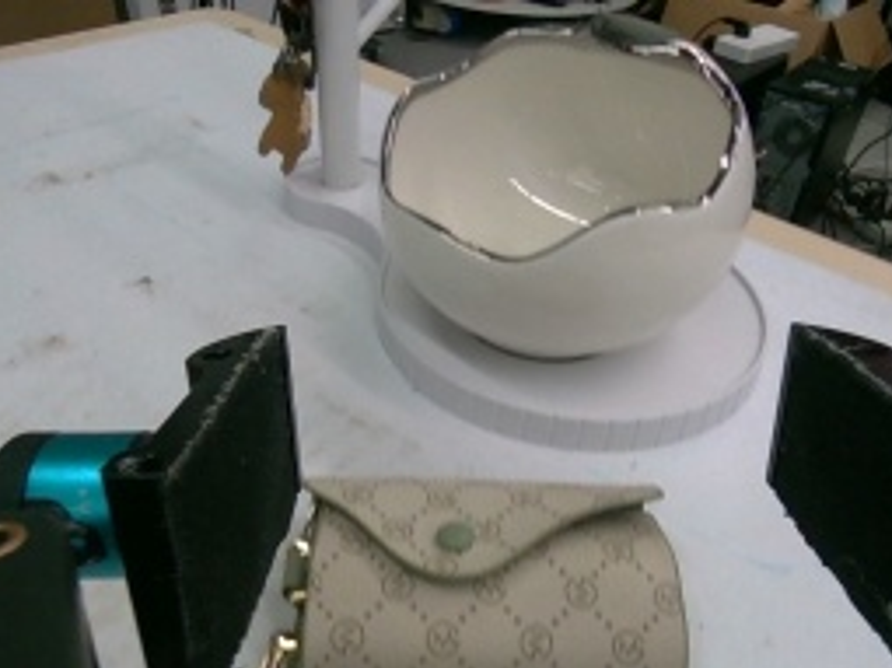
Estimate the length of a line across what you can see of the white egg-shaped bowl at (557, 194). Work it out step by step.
Physical size ≈ 12.5 cm
Opposite edges: (381, 219), (754, 162)
Size in the image = √((754 - 381)² + (219 - 162)²) = 377 px
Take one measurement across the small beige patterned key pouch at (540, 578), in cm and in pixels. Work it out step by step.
Physical size ≈ 10.1 cm
Opposite edges: (300, 605), (675, 563)
Size in the image = √((675 - 300)² + (605 - 563)²) = 377 px
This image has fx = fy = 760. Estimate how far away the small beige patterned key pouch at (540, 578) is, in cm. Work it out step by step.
Depth = focal length × physical size / size in the image = 760 × 10.1 / 377 = 20.4 cm
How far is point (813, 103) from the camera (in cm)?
151.2
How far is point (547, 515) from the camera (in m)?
0.210
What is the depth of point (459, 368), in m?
0.284
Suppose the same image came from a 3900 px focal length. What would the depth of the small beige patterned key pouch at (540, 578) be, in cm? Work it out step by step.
Depth = focal length × physical size / size in the image = 3900 × 10.1 / 377 = 104.5 cm
